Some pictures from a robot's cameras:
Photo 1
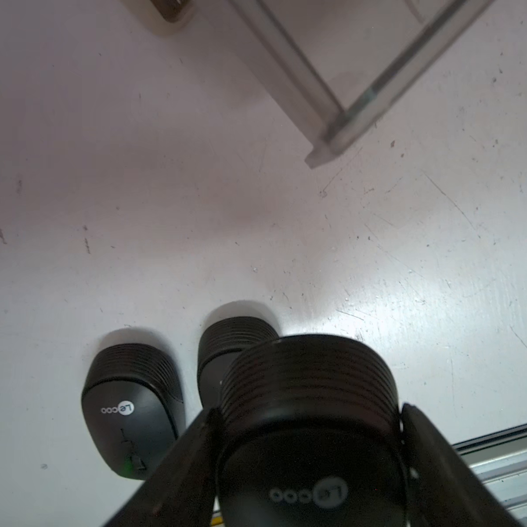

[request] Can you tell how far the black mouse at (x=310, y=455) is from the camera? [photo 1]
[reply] 79 mm.
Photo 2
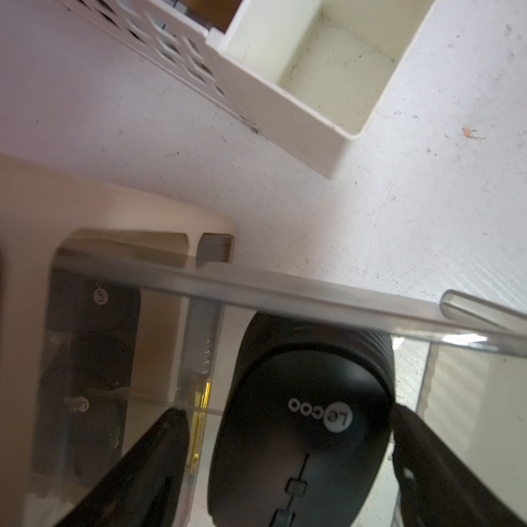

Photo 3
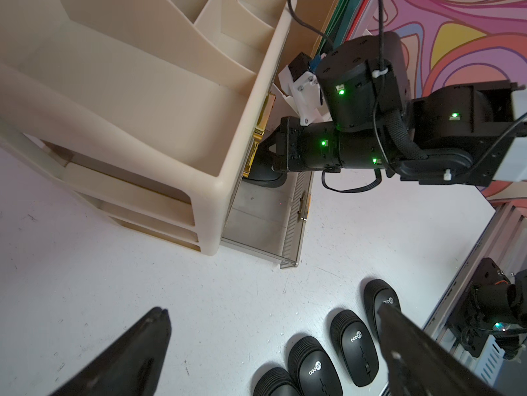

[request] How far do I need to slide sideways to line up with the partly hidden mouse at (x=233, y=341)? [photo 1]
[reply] Left 48 mm.
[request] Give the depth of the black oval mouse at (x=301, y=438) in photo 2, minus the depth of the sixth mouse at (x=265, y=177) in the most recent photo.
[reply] -279 mm.
